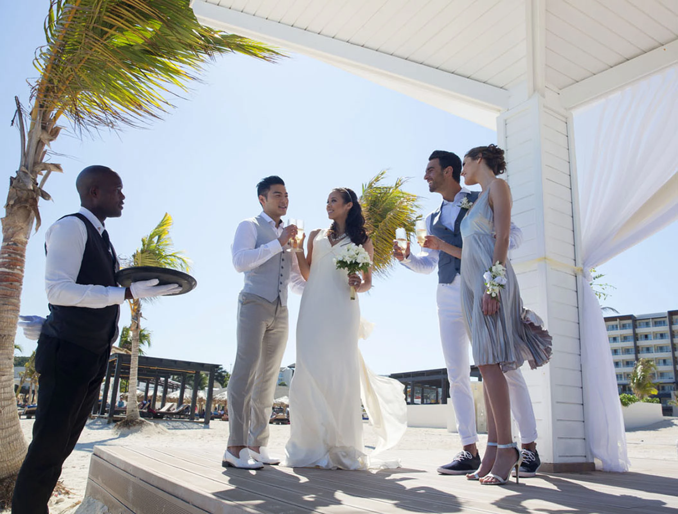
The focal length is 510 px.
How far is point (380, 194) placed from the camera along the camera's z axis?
11.8 metres

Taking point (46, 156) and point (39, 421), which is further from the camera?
point (46, 156)

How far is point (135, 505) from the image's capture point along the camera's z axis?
2.68m

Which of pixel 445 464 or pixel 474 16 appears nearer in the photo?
pixel 445 464

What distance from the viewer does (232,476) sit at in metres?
2.48

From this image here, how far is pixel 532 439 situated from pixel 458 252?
1.25 meters

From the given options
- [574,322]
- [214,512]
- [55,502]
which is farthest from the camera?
[55,502]

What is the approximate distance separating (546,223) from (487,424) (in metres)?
2.02

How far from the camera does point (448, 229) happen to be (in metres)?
3.57

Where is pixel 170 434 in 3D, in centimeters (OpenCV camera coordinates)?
(-519, 548, 1584)

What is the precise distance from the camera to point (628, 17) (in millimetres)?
4145

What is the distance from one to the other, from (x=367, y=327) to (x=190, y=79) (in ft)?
9.71

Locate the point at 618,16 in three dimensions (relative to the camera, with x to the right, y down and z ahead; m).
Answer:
(2.25, -1.94, 4.14)

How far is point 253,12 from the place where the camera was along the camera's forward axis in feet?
15.7

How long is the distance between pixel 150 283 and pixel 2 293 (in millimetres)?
3019

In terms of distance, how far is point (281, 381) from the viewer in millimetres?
54406

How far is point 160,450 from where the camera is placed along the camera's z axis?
3719mm

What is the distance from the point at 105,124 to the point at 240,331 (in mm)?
2858

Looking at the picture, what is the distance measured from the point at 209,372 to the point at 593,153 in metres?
21.1

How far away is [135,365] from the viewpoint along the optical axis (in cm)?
1680

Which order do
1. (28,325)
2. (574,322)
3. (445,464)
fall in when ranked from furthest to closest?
(574,322) > (445,464) > (28,325)

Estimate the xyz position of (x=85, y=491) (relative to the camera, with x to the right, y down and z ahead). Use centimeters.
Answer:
(-192, 178, 390)
